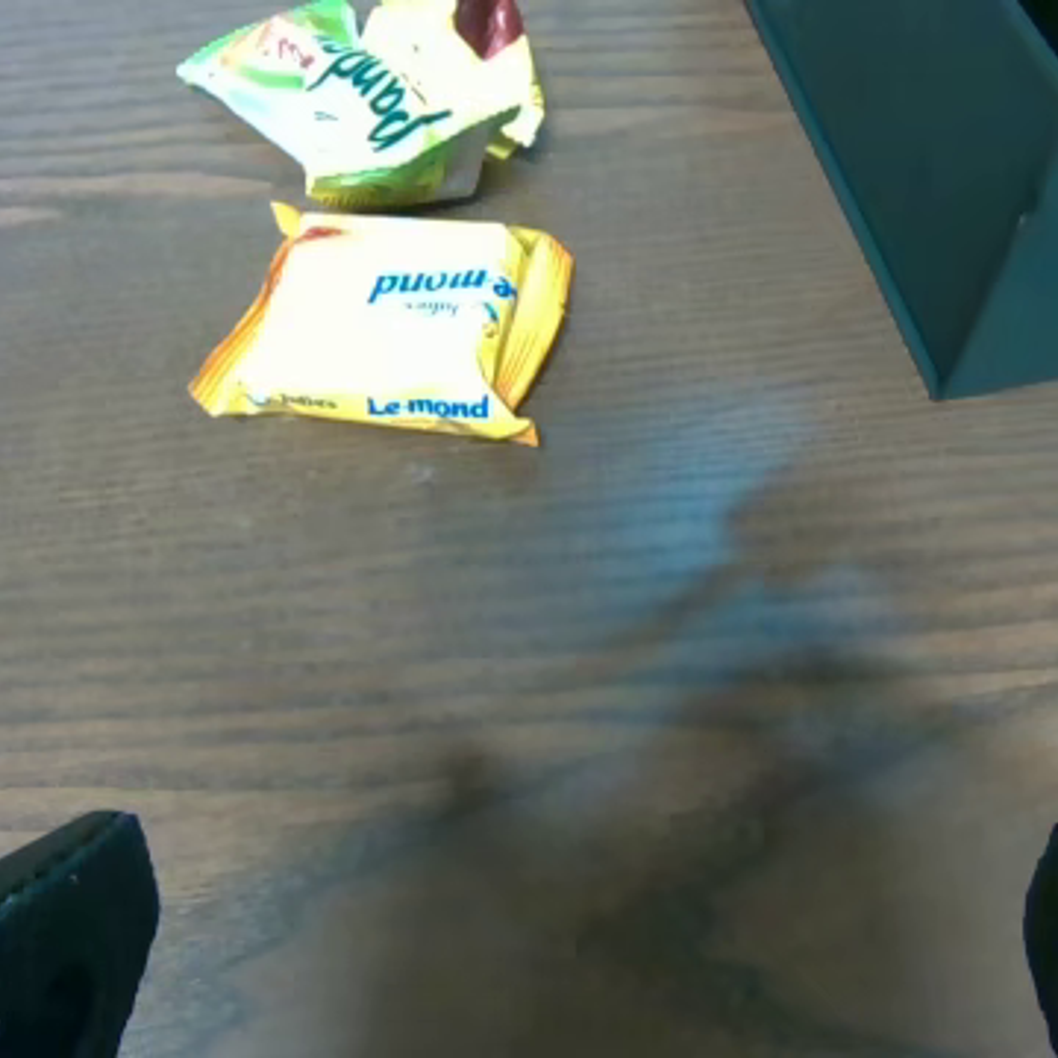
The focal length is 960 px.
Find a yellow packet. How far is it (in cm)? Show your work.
Location: (395, 327)
Endpoints: (250, 308), (551, 338)
Apparent size = sqrt((551 - 250)^2 + (338 - 308)^2) = 302 px
Actual size ≈ 7.1 cm
Depth = focal length * actual size / apparent size = 960 * 7.1 / 302 = 22.6 cm
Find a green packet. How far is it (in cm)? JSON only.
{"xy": [383, 136], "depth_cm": 23.6}
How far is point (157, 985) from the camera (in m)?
0.171
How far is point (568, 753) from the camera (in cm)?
19.0
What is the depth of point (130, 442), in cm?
23.3
